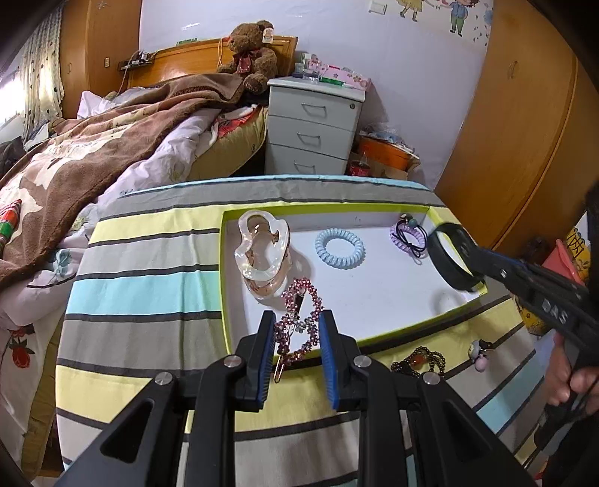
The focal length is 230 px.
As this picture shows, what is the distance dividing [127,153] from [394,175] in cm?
118.7

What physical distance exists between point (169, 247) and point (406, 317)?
0.848 feet

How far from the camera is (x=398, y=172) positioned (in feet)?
3.550

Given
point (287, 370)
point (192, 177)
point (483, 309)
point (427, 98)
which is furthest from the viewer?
point (427, 98)

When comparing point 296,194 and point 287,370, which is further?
point 296,194

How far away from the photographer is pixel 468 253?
15.1cm

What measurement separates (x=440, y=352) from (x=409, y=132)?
1.365m

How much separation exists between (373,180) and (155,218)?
35.0cm

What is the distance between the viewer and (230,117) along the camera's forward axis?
0.789 meters

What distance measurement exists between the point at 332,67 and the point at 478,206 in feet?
3.214

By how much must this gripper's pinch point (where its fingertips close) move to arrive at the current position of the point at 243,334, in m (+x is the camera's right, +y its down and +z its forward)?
(-0.042, 0.027, 0.045)

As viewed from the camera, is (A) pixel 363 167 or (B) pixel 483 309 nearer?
(B) pixel 483 309

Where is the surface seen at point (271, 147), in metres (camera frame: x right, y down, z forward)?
(-0.116, -0.512, 0.975)

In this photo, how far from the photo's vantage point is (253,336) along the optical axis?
0.318ft

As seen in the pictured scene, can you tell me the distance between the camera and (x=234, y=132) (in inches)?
30.27

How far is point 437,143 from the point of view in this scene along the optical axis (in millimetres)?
1090

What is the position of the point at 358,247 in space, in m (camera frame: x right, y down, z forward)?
(0.068, -0.011, 0.244)

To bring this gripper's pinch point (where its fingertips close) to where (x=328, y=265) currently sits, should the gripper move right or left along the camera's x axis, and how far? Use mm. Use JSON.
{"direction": "right", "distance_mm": 33}

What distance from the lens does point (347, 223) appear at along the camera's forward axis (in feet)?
0.903

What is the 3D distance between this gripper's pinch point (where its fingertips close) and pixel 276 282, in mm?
65

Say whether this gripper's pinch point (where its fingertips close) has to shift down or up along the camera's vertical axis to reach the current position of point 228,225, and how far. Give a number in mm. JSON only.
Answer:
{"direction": "up", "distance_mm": 68}

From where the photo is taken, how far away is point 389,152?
1046mm

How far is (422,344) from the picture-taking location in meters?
0.187

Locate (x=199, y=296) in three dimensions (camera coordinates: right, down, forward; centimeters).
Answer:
(-8.7, 3.5, 19.3)

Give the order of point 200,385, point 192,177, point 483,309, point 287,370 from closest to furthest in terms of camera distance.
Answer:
1. point 200,385
2. point 287,370
3. point 483,309
4. point 192,177

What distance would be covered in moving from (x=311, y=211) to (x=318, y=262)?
0.059 metres
